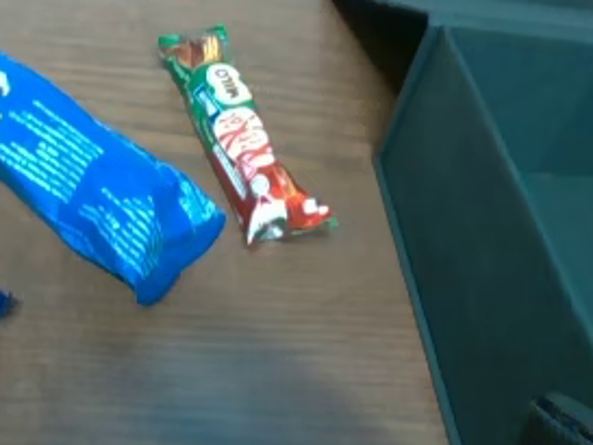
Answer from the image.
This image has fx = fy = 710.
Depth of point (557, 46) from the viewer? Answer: That's 0.312 metres.
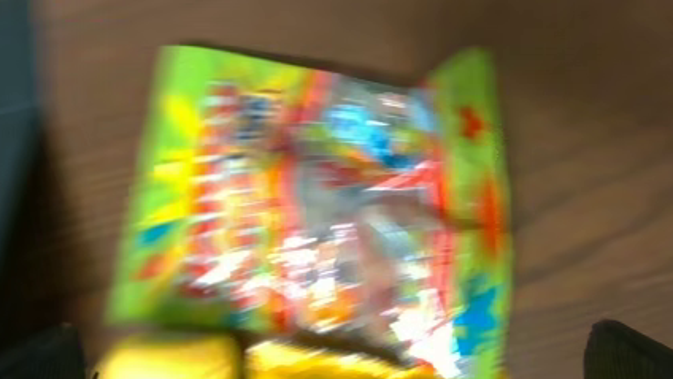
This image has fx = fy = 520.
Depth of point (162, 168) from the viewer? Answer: That's 0.266 metres.
